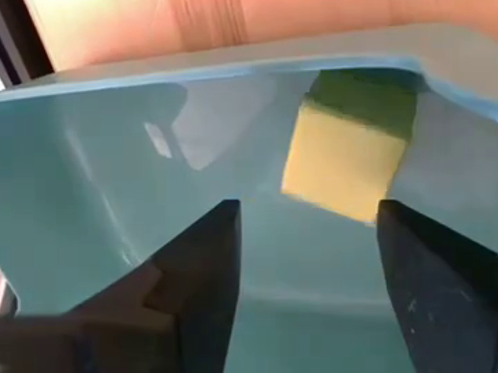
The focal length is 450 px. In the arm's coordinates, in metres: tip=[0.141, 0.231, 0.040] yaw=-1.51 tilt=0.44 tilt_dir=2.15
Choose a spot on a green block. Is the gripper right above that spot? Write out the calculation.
Green block: pixel (345, 163)
Where the gripper would land: (336, 180)
Offset right in the picture: about 0.001 m
Offset up in the picture: about 0.005 m
Picture right, in the arm's axes = (cos(yaw), sin(yaw)) = (cos(-1.51), sin(-1.51)) = (0.061, -0.998)
Picture up, in the arm's axes = (-sin(yaw), cos(yaw)) = (0.998, 0.061)
Move = offset right * picture right + offset up * picture up = 0.001 * (0.061, -0.998) + 0.005 * (0.998, 0.061) = (0.005, -0.001) m
New position = tip + move = (0.141, 0.231) + (0.005, -0.001) = (0.146, 0.230) m
Length of the move = sqrt(0.005^2 + (-0.001)^2) = 0.005 m
Lined up (within 0.02 m)? 0.005 < 0.02, so yes
